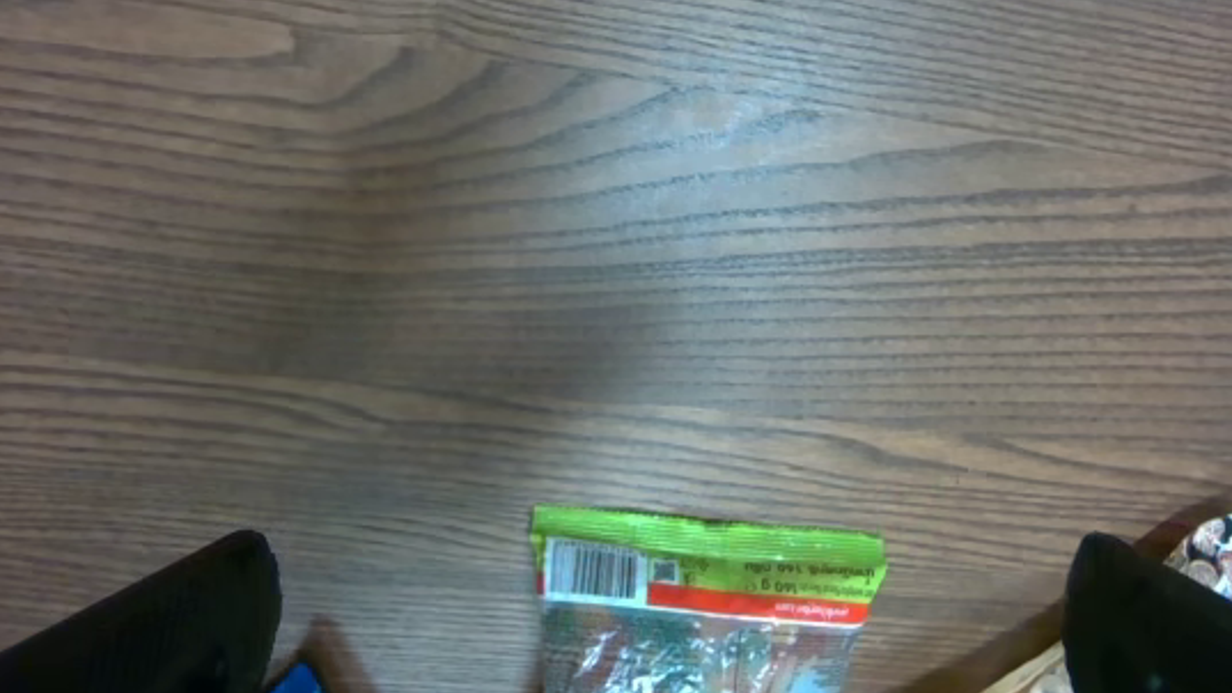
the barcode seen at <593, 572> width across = 0.020 m
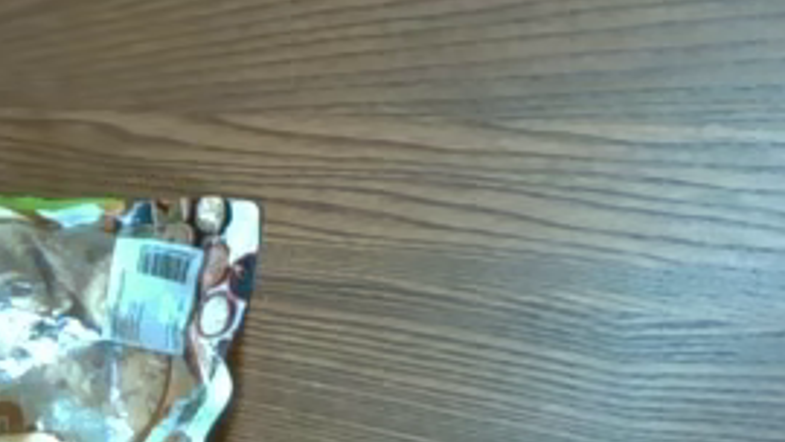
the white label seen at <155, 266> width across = 0.041 m
